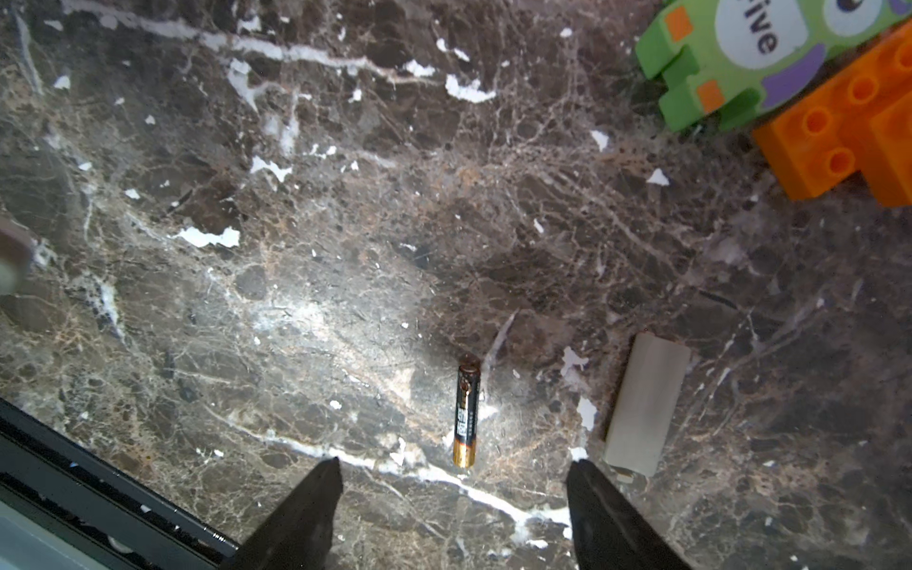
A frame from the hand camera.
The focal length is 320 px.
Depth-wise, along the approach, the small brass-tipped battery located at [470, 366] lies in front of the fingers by 6 centimeters.
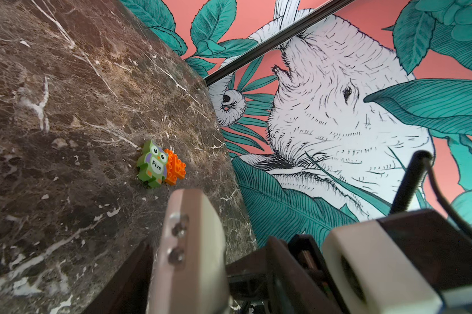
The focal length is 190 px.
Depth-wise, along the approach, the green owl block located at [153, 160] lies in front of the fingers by 22 centimeters.
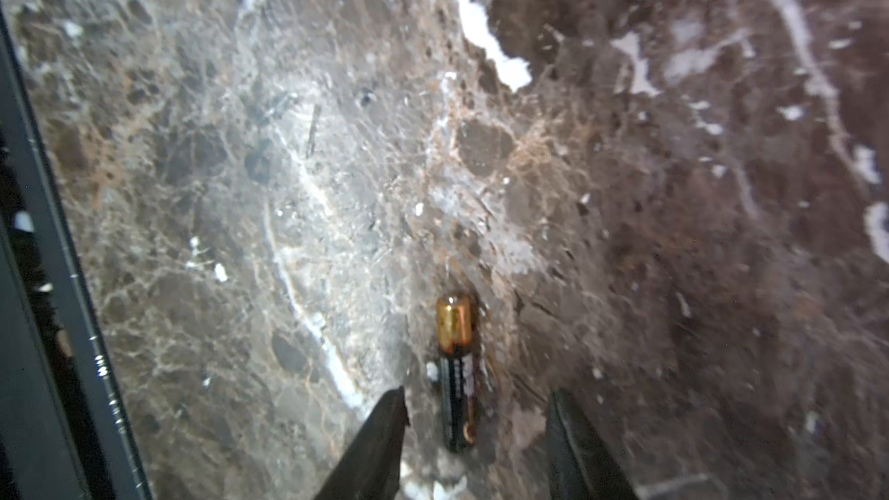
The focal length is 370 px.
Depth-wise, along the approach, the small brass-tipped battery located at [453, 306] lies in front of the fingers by 2 centimeters.
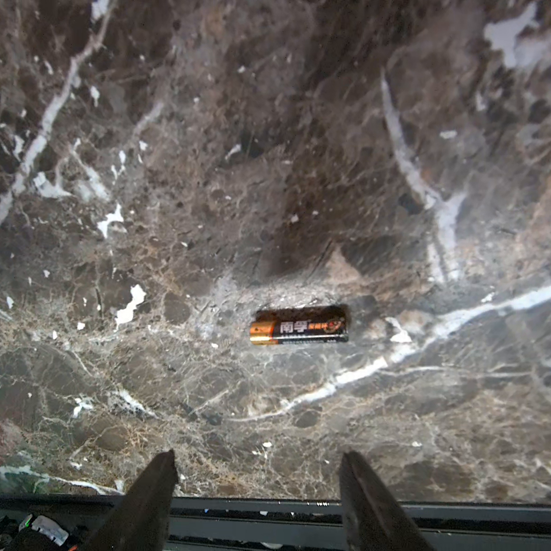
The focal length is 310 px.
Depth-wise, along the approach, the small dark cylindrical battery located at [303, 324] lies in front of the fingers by 5 centimeters.
